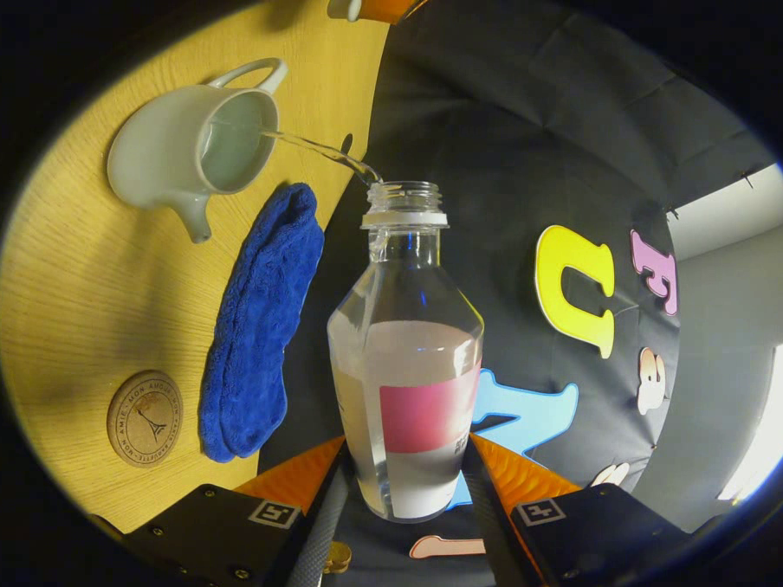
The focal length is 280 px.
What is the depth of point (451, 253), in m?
0.544
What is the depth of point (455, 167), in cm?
55.3
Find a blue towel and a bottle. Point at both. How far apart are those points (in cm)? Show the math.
Blue towel: at (243, 401), depth ≈ 25.2 cm
Bottle: at (405, 325), depth ≈ 8.3 cm
Offset across the image ≈ 20.0 cm
Depth offset = 25.2 − 8.3 = 16.9 cm
Distance = √(offset across the image² + depth offset²) = √(20.0² + 16.9²) = 26.2 cm
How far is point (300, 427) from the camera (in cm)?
43.4
